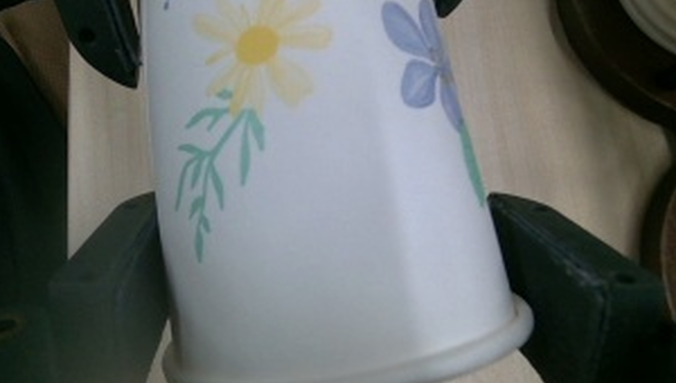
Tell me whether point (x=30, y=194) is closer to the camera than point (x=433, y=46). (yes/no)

no

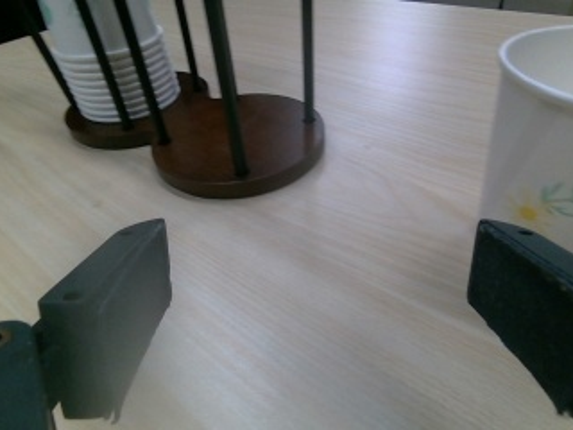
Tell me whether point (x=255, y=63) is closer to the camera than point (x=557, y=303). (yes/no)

no

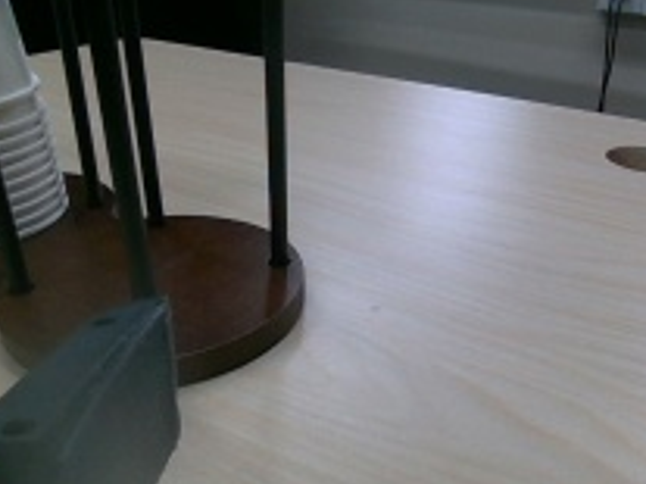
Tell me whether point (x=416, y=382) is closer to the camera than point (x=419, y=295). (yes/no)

yes

